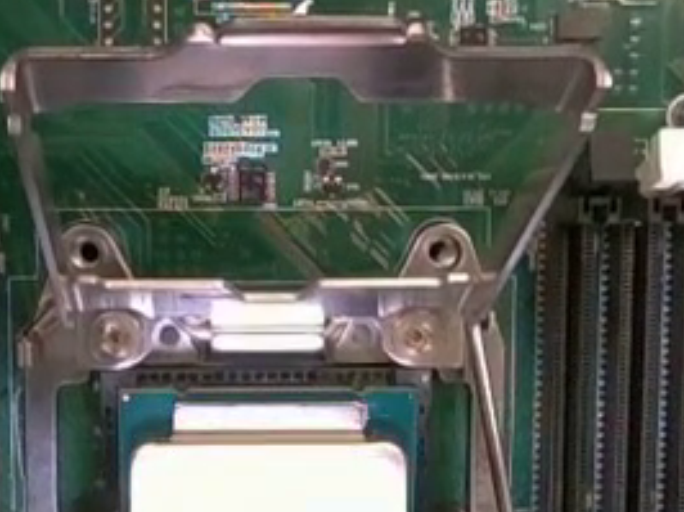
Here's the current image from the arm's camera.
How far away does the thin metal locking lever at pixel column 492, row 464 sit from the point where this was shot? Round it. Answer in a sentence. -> From where the picture was taken, the thin metal locking lever at pixel column 492, row 464 is about 16 cm away.
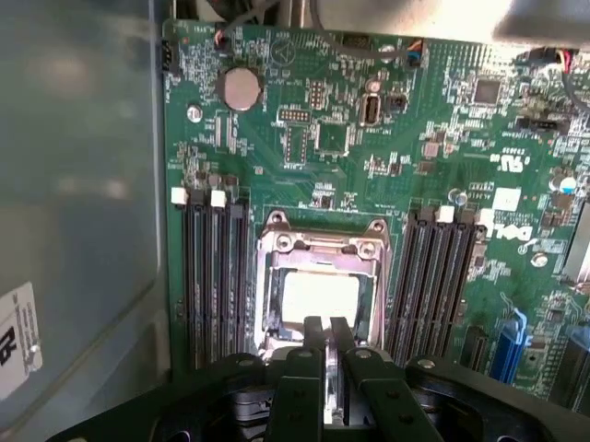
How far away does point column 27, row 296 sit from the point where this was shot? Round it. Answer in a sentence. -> From where the picture was taken, point column 27, row 296 is about 11 cm away.
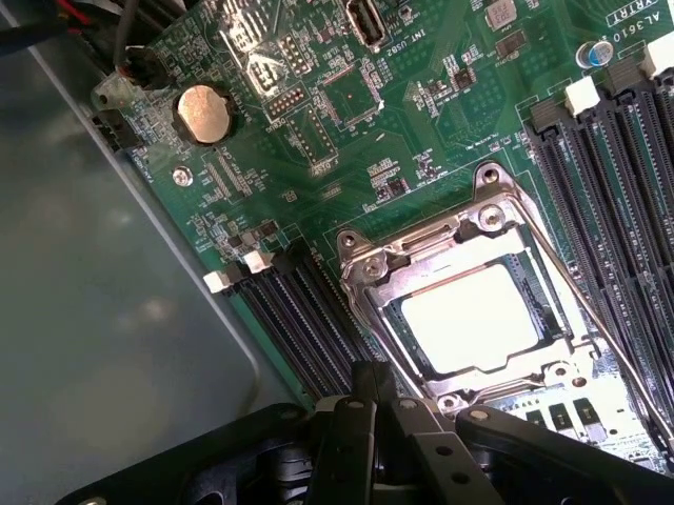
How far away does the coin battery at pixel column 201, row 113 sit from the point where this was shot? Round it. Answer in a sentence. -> From where the picture was taken, the coin battery at pixel column 201, row 113 is about 15 cm away.
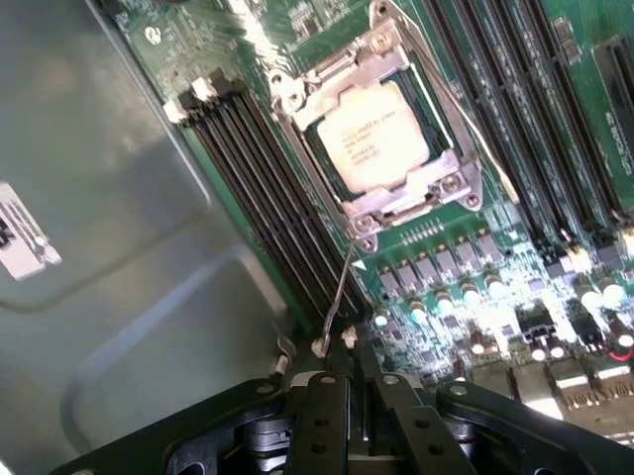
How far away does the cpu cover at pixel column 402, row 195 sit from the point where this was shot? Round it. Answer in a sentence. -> From where the picture was taken, the cpu cover at pixel column 402, row 195 is about 18 cm away.
